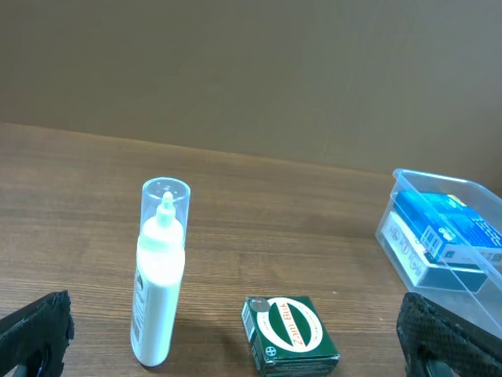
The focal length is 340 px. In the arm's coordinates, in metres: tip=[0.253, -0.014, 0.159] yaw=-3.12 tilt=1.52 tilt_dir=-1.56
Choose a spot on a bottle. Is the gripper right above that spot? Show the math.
Bottle: pixel (165, 202)
Going straight down, the gripper lands: below the picture
Offset right in the picture ~ -0.035 m
Offset up in the picture ~ 0.099 m
Picture right, in the arm's axes = (cos(yaw), sin(yaw)) = (cos(-3.12), sin(-3.12)) = (-1.000, -0.022)
Picture up, in the arm's axes = (-sin(yaw), cos(yaw)) = (0.022, -1.000)
Move = offset right * picture right + offset up * picture up = -0.035 * (-1.000, -0.022) + 0.099 * (0.022, -1.000) = (0.037, -0.098) m
Target = tip + move = (0.253, -0.014) + (0.037, -0.098) = (0.290, -0.112) m
Distance to move = sqrt(0.037**2 + (-0.098)**2) = 0.105 m
Lined up (within 0.02 m)? 0.105 >= 0.02, so no
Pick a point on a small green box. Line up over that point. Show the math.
Small green box: pixel (293, 349)
Going straight down, the gripper lands: below the picture
Offset right in the picture ~ 0.074 m
Offset up in the picture ~ 0.101 m
Picture right, in the arm's axes = (cos(yaw), sin(yaw)) = (cos(-3.12), sin(-3.12)) = (-1.000, -0.022)
Picture up, in the arm's axes = (-sin(yaw), cos(yaw)) = (0.022, -1.000)
Move = offset right * picture right + offset up * picture up = 0.074 * (-1.000, -0.022) + 0.101 * (0.022, -1.000) = (-0.072, -0.103) m
Target = tip + move = (0.253, -0.014) + (-0.072, -0.103) = (0.181, -0.117) m
Distance to move = sqrt((-0.072)**2 + (-0.103)**2) = 0.126 m
Lined up already (within 0.02 m)? 0.126 >= 0.02, so no
